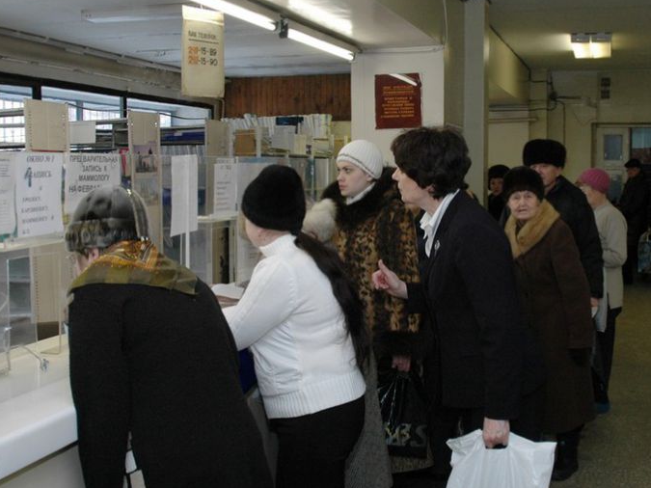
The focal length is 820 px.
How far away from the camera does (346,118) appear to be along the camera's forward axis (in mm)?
10113

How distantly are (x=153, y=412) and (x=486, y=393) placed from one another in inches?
37.5

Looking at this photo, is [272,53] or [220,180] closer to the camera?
[220,180]

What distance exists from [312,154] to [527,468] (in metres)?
2.54

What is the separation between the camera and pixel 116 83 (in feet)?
29.6

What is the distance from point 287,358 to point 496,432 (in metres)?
0.61

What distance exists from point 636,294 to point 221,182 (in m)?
7.25

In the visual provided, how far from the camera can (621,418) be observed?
4.63 metres

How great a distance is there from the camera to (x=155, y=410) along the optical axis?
1.76 metres

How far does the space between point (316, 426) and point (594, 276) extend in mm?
2134

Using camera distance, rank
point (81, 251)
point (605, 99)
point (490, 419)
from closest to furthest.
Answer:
point (81, 251) → point (490, 419) → point (605, 99)

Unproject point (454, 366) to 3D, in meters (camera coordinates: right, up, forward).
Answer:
(0.37, -0.35, 2.34)

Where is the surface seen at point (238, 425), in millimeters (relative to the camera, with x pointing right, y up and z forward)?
(-191, -407, 1866)

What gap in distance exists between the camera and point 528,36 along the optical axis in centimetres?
793

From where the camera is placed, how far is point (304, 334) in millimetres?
2242

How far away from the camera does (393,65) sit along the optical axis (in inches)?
222

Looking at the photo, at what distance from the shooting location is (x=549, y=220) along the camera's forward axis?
10.9 ft

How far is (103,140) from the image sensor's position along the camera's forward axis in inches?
131

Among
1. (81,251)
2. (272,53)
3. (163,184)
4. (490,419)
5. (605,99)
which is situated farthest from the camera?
(605,99)

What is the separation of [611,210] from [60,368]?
11.3 feet

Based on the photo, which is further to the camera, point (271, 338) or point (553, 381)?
point (553, 381)

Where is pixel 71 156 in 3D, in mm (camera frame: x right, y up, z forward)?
(-715, 249, 2411)

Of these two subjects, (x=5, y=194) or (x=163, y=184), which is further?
(x=163, y=184)
